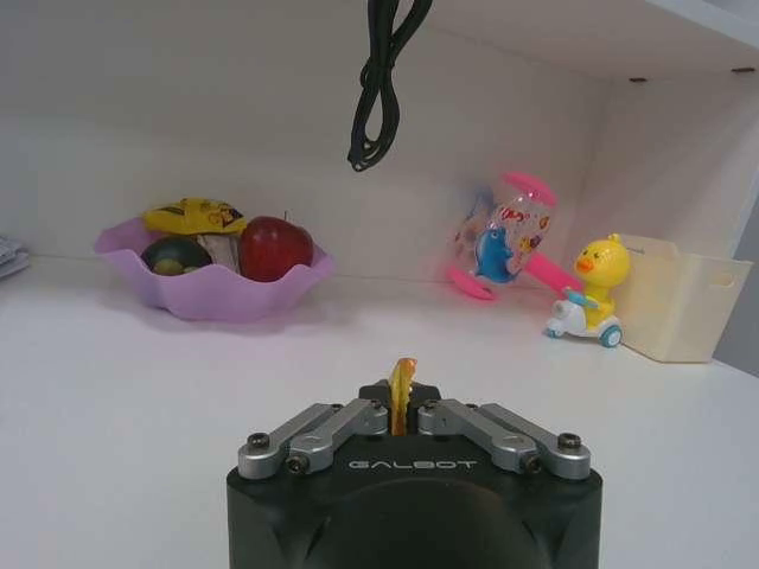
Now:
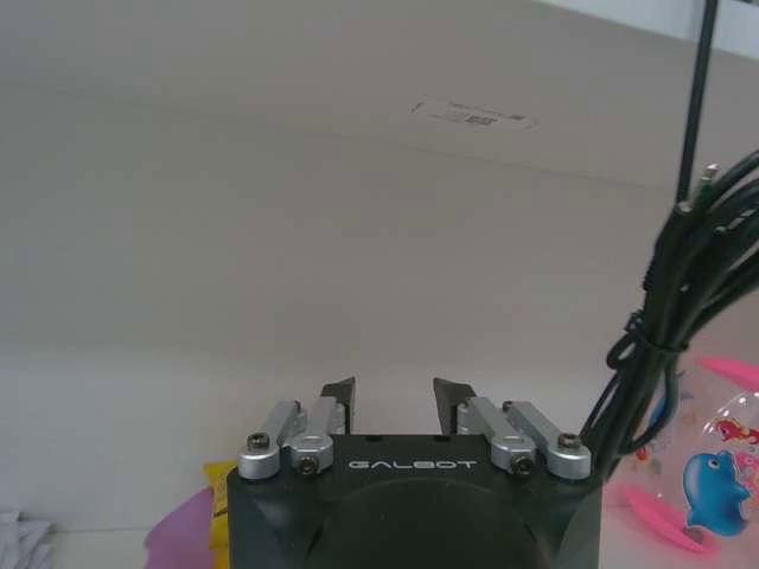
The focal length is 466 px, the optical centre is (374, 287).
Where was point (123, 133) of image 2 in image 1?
out of view
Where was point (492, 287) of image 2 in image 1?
hidden
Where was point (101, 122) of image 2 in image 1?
out of view
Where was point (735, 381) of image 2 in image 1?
[520, 186]
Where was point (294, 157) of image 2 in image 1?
out of view
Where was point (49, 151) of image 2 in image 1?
out of view
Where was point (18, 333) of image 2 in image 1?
out of view
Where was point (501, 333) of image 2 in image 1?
hidden
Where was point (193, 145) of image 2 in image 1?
out of view
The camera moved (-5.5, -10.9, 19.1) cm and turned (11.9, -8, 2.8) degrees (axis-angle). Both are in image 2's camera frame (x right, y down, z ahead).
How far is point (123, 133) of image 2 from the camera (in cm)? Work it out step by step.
In image 1: out of view, so can't triangulate
Depth by eye ≈ 36.9 cm
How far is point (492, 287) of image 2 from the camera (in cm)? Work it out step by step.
In image 1: hidden, so can't triangulate
Depth by eye ≈ 46.3 cm
